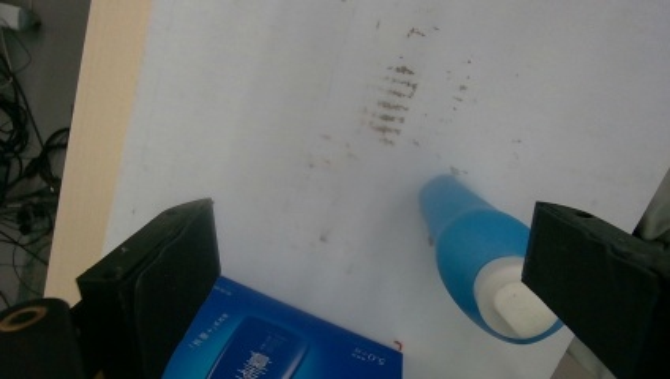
1. What distance separates the spot at (628, 41) from the spot at (395, 221)? (Unit: inches) Return JSON.
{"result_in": 9.6}
2. Please report the distance between the lens and the spot at (158, 100). (Unit: inches) Return JSON.
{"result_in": 14.3}
3. Could you work out the distance between the spot at (332, 196) and the spot at (158, 100)? (Unit: inches) Return JSON.
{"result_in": 8.4}
4. Tell me the distance from the viewpoint to the spot at (628, 41). (Unit: inches) Return JSON.
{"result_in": 10.9}
